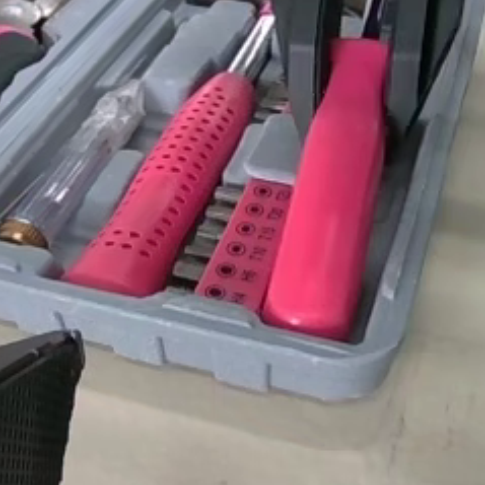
- Which side of the pink handle do I nudge, right or left, so it ends up closer to the middle of the image?
- right
- If I flick the pink handle sideways toward whichever left-or-right border of the image is closest, does it go left or right?
- right
